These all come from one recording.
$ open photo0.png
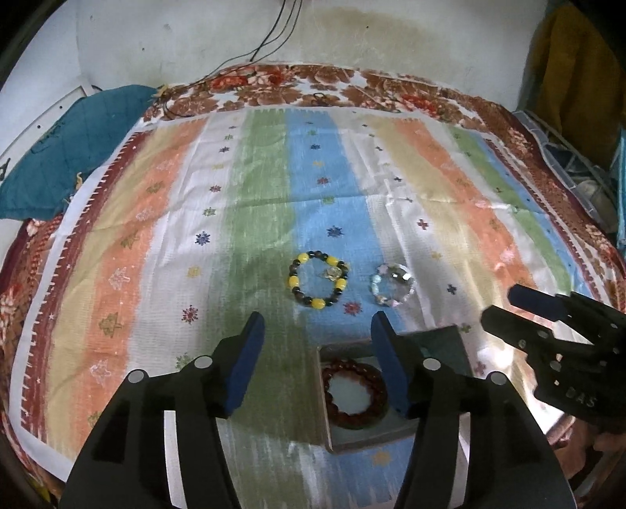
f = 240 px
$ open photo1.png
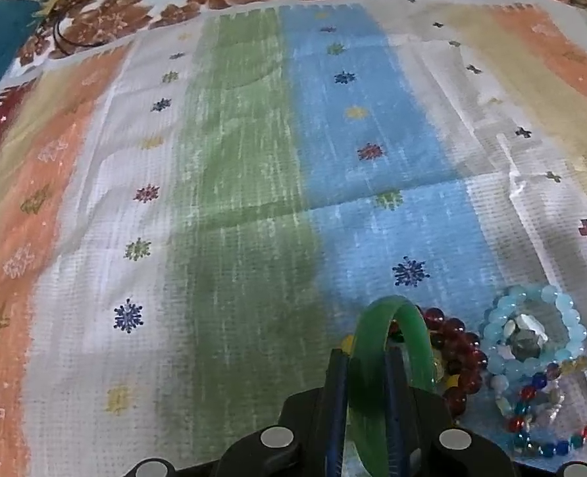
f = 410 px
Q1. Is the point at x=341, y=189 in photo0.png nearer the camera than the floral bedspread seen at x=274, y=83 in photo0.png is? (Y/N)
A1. Y

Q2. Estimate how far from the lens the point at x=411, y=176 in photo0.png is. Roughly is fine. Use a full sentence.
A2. From where the picture was taken, the point at x=411, y=176 in photo0.png is about 0.43 metres away.

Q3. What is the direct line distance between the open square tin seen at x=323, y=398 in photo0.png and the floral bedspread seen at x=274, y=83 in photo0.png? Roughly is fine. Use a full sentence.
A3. A string stretched from the open square tin seen at x=323, y=398 in photo0.png to the floral bedspread seen at x=274, y=83 in photo0.png would measure 0.90 metres.

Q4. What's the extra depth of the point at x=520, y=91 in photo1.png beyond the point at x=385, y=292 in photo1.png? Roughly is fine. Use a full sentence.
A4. Behind the point at x=385, y=292 in photo1.png, at a greater camera distance, sits the point at x=520, y=91 in photo1.png, by 0.11 metres.

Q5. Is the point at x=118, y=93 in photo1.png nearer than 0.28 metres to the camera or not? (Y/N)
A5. N

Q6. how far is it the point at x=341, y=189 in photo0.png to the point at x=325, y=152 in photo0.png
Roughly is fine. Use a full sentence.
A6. A straight line from the point at x=341, y=189 in photo0.png to the point at x=325, y=152 in photo0.png would be 0.12 metres long.

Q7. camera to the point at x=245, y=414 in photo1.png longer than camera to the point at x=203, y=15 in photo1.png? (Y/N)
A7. N

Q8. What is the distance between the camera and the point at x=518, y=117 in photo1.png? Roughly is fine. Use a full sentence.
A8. Looking through the camera, the point at x=518, y=117 in photo1.png is about 0.33 metres away.

